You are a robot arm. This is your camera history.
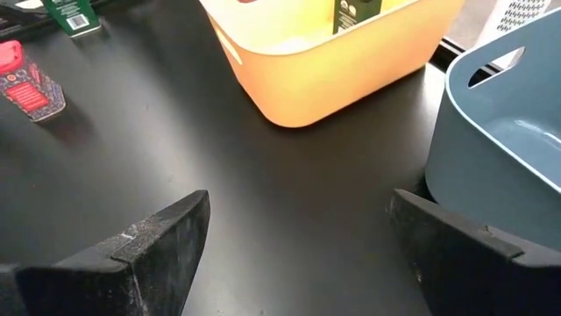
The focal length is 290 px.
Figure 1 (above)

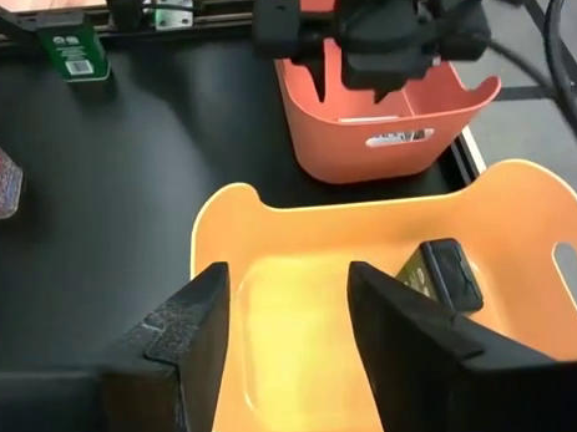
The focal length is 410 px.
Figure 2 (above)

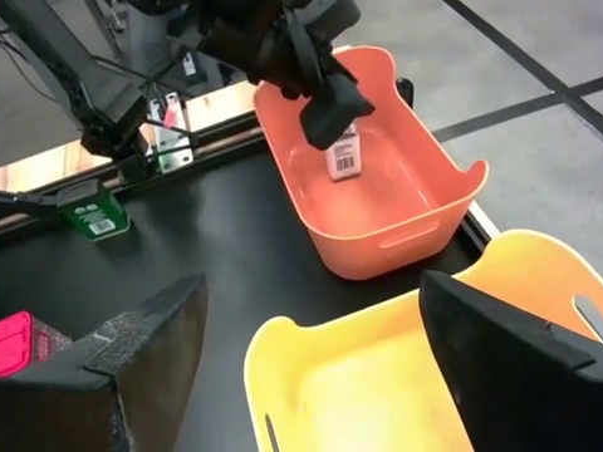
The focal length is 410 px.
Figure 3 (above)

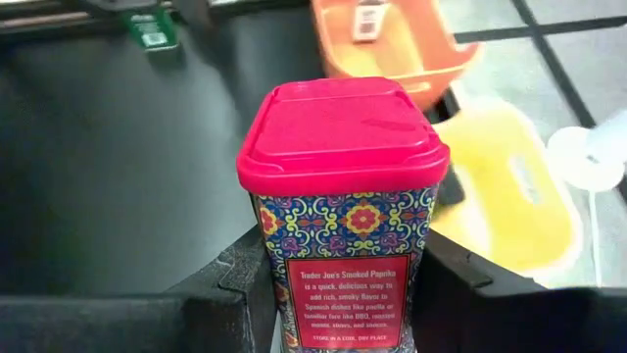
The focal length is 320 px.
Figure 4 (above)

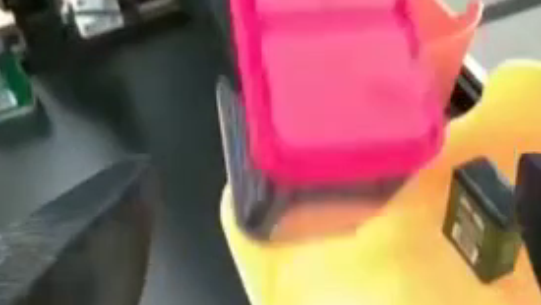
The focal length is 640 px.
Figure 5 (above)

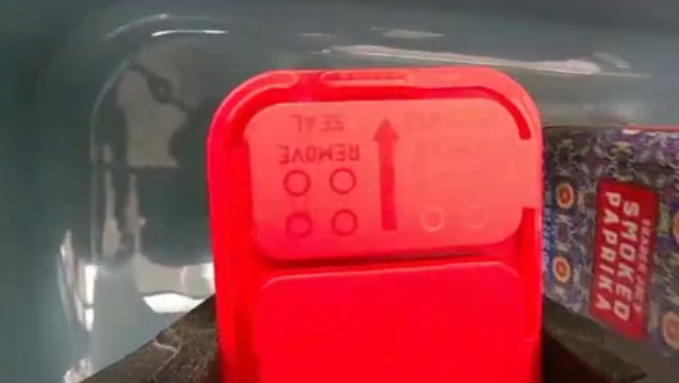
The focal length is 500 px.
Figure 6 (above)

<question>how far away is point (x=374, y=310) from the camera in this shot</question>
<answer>Approx. 6.9 centimetres</answer>
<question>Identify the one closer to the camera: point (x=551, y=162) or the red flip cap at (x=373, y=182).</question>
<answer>The red flip cap at (x=373, y=182)</answer>
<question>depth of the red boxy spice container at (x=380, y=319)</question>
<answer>Approx. 6.9 centimetres</answer>
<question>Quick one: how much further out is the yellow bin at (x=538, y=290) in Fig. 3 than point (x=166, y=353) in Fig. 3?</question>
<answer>Approx. 29.0 centimetres</answer>
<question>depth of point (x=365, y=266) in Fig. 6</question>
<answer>Approx. 7.0 centimetres</answer>
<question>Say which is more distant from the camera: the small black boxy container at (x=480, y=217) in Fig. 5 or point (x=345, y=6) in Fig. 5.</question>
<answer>The small black boxy container at (x=480, y=217) in Fig. 5</answer>
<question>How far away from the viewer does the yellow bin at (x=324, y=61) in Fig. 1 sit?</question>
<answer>Approx. 24.7 centimetres</answer>
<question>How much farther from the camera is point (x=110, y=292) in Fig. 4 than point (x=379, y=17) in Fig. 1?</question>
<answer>14.1 centimetres</answer>
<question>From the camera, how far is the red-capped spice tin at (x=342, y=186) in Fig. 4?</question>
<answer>Approx. 6.5 centimetres</answer>
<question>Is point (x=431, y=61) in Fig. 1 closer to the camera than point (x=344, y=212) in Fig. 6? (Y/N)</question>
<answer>N</answer>
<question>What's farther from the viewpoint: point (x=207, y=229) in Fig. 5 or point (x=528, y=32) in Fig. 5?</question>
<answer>Point (x=528, y=32) in Fig. 5</answer>
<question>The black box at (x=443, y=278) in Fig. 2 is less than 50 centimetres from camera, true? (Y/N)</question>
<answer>Y</answer>
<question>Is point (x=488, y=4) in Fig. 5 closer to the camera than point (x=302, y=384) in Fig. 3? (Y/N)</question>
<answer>N</answer>
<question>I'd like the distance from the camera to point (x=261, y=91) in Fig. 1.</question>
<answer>Approx. 28.6 centimetres</answer>
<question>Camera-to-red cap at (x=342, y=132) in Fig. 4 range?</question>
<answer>Approx. 7.0 centimetres</answer>
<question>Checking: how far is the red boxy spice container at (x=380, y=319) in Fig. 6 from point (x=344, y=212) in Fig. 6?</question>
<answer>Approx. 1.6 centimetres</answer>
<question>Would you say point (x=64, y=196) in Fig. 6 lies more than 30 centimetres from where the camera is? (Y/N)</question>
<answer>N</answer>
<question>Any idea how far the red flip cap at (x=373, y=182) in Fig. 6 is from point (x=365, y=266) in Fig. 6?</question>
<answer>Approx. 1.2 centimetres</answer>
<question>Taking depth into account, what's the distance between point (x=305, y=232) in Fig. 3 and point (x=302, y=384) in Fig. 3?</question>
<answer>Approx. 18.9 centimetres</answer>
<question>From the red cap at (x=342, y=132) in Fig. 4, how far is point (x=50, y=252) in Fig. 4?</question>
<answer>Approx. 48.3 centimetres</answer>
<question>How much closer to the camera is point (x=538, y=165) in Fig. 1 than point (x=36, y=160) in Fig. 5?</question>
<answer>36.4 centimetres</answer>
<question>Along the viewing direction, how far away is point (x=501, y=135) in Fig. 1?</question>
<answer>Approx. 29.4 centimetres</answer>
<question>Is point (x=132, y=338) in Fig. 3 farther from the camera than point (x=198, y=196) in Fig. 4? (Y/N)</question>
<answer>N</answer>
